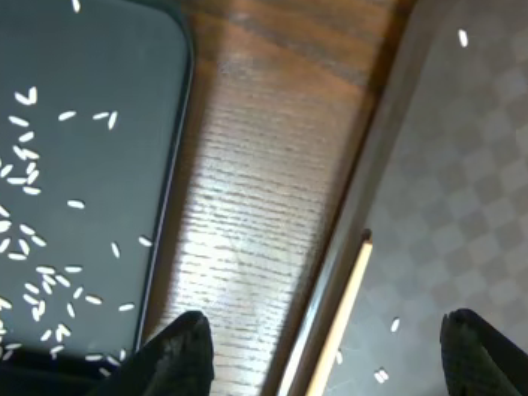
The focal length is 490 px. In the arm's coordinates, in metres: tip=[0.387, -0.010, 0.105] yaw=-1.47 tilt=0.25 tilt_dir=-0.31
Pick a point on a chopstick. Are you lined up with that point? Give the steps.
Chopstick: pixel (326, 357)
Going straight down, the gripper lands at: (298, 183)
Error right in the image ≈ 0.013 m
Error up in the image ≈ -0.084 m
Image right, in the arm's axes = (cos(yaw), sin(yaw)) = (cos(-1.47), sin(-1.47)) = (0.101, -0.995)
Image up, in the arm's axes = (-sin(yaw), cos(yaw)) = (0.995, 0.101)
Move = error right × image right + error up × image up = 0.013 × (0.101, -0.995) + (-0.084) × (0.995, 0.101) = (-0.082, -0.021) m
Goal = tip + move = (0.387, -0.010) + (-0.082, -0.021) = (0.305, -0.031) m
Length of the move = √((-0.082)² + (-0.021)²) = 0.085 m
Lined up (within 0.02 m)? 0.085 ≥ 0.02, so no
